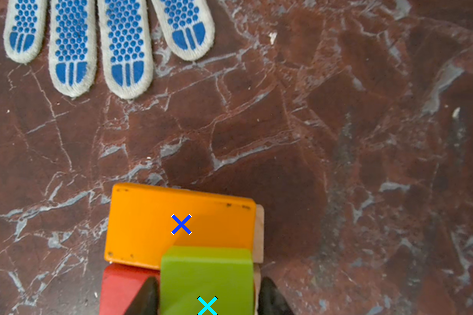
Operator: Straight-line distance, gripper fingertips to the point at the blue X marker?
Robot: 2.3 centimeters.
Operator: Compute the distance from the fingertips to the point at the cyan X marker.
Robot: 1.0 centimeters.
